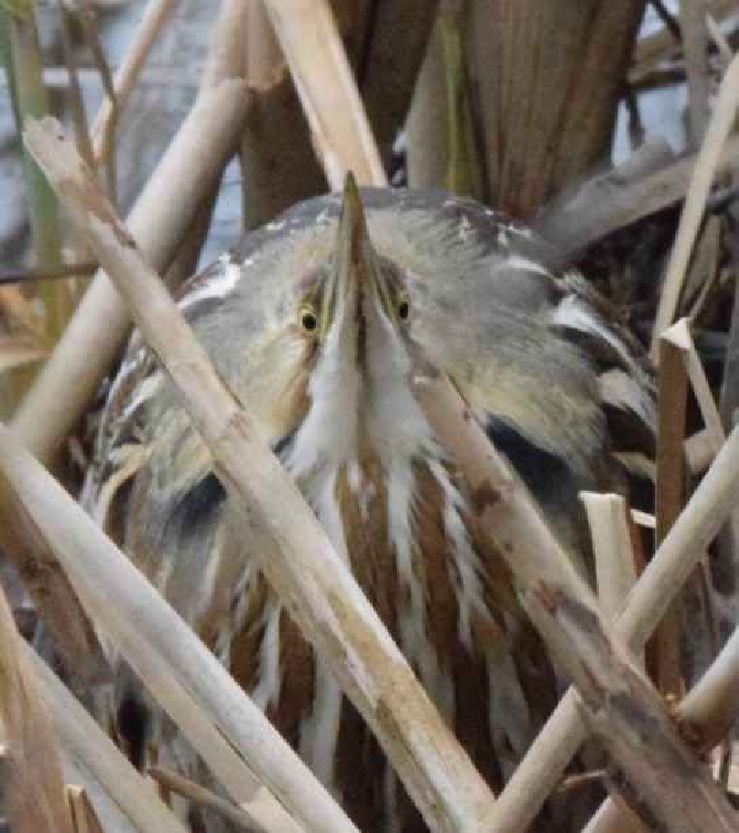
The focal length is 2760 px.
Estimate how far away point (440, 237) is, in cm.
93.6
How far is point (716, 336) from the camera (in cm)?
113.0
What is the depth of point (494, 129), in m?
1.17
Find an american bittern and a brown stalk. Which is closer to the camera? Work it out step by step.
American bittern: pixel (381, 464), depth: about 82.9 cm
Brown stalk: pixel (159, 245), depth: about 105.2 cm
Comparison: 82.9 < 105.2
Closer: american bittern
